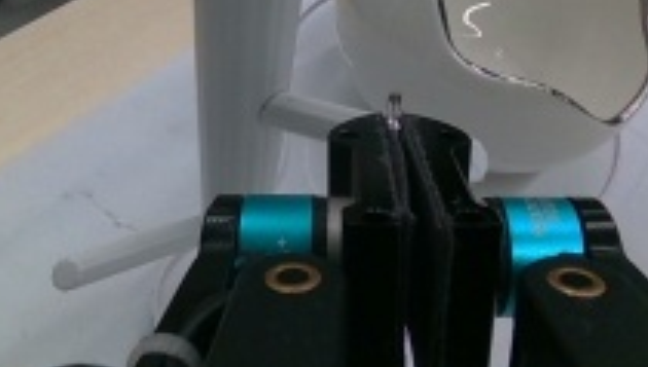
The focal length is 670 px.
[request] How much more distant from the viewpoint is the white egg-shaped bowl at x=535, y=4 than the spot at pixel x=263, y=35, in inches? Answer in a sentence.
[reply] From the viewpoint, the white egg-shaped bowl at x=535, y=4 is farther than the spot at pixel x=263, y=35 by approximately 7.1 inches.
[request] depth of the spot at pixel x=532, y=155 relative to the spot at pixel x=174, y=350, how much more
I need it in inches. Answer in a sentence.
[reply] The range offset of the spot at pixel x=532, y=155 beyond the spot at pixel x=174, y=350 is 7.1 inches.
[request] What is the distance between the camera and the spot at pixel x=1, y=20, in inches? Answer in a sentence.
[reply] The depth of the spot at pixel x=1, y=20 is 45.4 inches.
